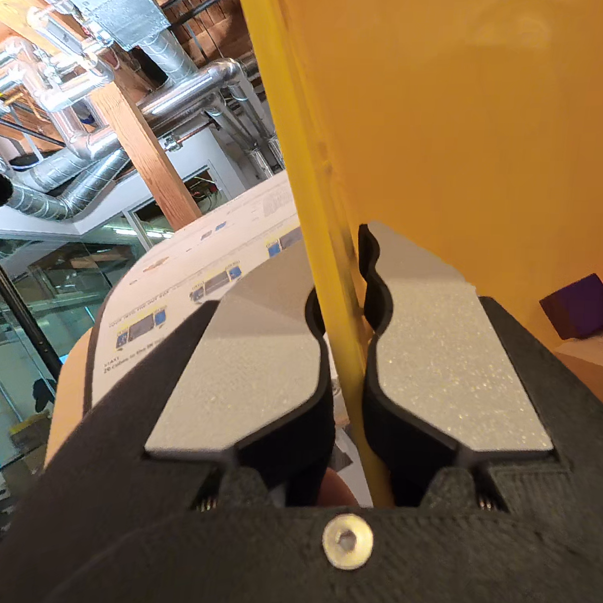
Question: Hey, which is nearer the camera, the spot at [236, 473] or the spot at [589, 97]?
Answer: spot at [236, 473]

Question: Let me know whether the spot at [197, 429] is farther from the camera than 4 centimeters. (yes/no)
Answer: Yes.

Question: What's the depth of the spot at [518, 94] in this frame? I need it in centimeters.
Answer: 15.6

Question: Estimate the camera's range to the spot at [25, 195]. I need it in centimeters.
Answer: 323.1

Question: does the spot at [579, 275] exceed 7 centimeters in distance from the camera
(yes/no)
Answer: Yes.

